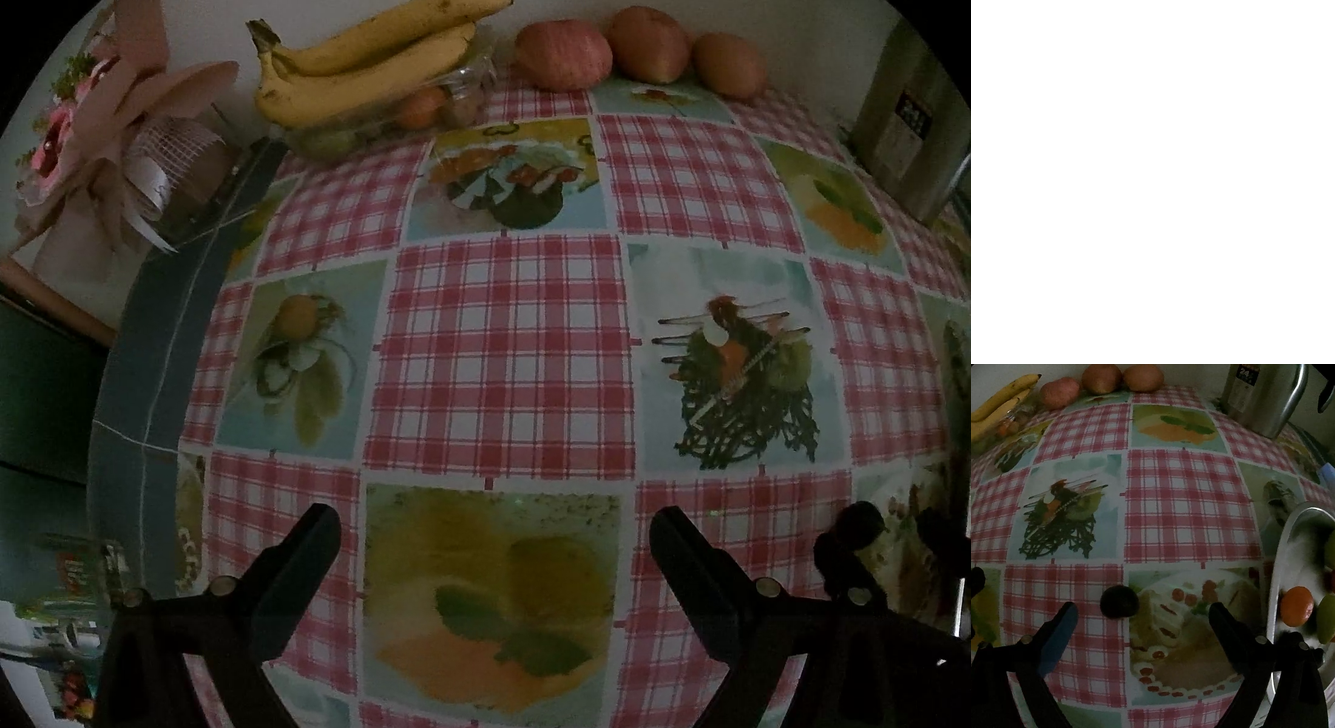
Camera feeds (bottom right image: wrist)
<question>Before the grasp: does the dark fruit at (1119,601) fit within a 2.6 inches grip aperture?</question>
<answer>Yes</answer>
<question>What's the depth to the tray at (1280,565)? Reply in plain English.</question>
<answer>Its depth is about 3.8 inches.</answer>
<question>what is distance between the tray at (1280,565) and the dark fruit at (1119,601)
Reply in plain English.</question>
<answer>About 4.6 inches, straight-line.</answer>
